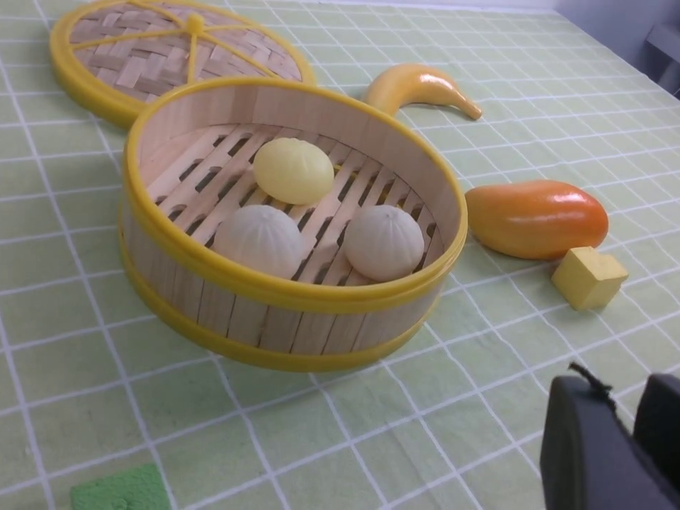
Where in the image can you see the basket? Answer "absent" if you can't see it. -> (x=308, y=295)
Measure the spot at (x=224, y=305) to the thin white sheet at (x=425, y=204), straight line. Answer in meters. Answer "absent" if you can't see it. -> absent
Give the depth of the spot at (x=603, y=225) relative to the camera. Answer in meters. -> About 0.50m
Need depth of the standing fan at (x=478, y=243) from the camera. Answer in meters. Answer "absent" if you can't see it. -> absent
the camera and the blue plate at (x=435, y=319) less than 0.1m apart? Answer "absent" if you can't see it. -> absent
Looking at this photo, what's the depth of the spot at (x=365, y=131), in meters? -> About 0.48m
